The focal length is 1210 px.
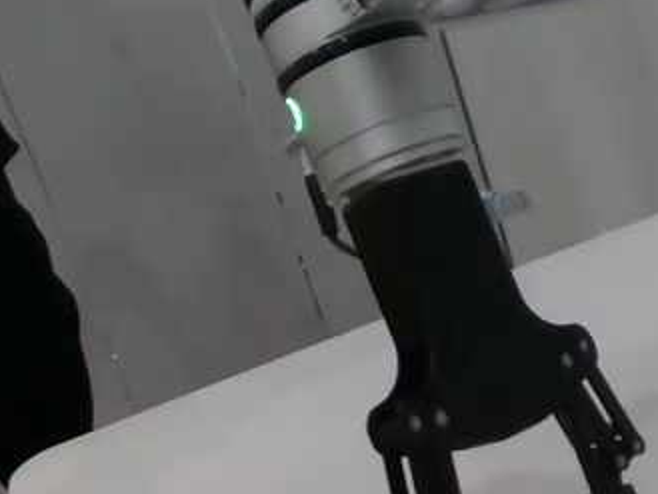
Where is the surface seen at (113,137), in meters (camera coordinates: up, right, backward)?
(0.187, -0.363, -2.080)

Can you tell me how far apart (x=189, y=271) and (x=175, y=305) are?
0.07 meters

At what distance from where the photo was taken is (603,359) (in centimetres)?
68.9

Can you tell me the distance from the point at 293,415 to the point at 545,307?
0.18 m

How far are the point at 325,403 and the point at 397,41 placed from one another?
0.35 m

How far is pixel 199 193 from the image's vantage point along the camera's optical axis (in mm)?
2129

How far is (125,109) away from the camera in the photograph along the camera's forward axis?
2072 mm

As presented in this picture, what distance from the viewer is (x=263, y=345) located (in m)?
2.23

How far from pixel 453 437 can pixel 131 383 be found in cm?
182.0

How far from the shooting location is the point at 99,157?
2.09m

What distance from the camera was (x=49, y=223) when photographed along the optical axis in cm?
210.3

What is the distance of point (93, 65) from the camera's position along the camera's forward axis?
2044 millimetres

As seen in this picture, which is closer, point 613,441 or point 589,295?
point 613,441

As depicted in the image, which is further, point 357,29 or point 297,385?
point 297,385

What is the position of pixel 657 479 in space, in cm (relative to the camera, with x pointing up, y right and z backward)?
(-10.7, 15.1, -55.6)

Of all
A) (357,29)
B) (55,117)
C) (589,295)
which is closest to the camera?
(357,29)

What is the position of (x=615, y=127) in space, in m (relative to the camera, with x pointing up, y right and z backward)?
(0.153, 0.366, -1.522)

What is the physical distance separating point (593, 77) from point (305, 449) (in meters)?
0.97

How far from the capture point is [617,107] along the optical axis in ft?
4.90

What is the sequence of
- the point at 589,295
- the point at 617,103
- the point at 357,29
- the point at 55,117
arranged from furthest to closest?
the point at 55,117, the point at 617,103, the point at 589,295, the point at 357,29

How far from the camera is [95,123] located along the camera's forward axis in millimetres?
2070

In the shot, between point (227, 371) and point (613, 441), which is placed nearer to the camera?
point (613, 441)

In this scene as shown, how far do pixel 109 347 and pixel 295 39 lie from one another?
70.65 inches
